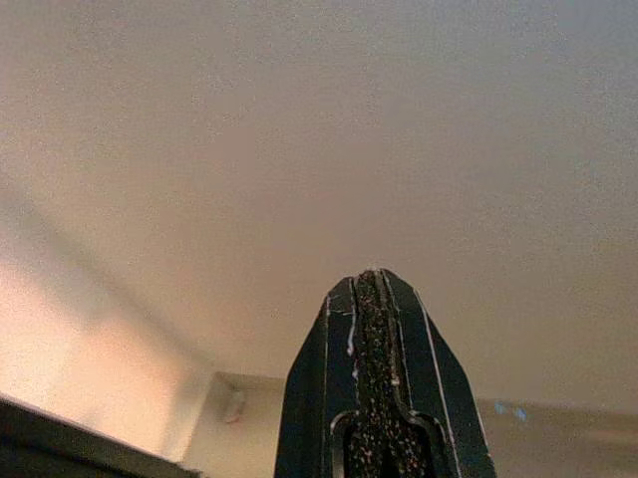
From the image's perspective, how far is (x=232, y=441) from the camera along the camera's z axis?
835 millimetres

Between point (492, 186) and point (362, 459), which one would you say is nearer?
point (362, 459)

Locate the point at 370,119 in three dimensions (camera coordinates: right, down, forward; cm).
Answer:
(3.2, -8.0, 26.9)

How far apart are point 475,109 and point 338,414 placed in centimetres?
22.7

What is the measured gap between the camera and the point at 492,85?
23.0cm

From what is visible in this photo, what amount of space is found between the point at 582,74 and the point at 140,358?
740 mm

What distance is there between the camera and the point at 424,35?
21.9cm

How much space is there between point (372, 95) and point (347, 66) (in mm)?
24

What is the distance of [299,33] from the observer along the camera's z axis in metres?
0.236

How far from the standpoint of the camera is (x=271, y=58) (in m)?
0.253

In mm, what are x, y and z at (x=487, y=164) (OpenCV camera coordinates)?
(112, -51, 272)

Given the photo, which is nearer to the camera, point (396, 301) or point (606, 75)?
point (396, 301)

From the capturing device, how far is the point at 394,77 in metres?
0.242

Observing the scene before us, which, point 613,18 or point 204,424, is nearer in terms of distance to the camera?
point 613,18

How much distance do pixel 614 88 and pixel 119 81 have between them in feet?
1.042

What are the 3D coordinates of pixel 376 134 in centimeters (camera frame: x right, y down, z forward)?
(3.7, -7.2, 27.7)

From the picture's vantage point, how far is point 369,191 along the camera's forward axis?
0.318m

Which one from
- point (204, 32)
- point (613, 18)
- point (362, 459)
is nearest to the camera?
point (362, 459)

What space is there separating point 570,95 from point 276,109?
0.587 ft

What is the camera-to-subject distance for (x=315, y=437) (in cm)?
6.4

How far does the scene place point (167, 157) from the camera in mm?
349

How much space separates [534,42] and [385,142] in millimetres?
104

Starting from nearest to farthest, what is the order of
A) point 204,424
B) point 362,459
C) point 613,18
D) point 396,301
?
point 362,459, point 396,301, point 613,18, point 204,424
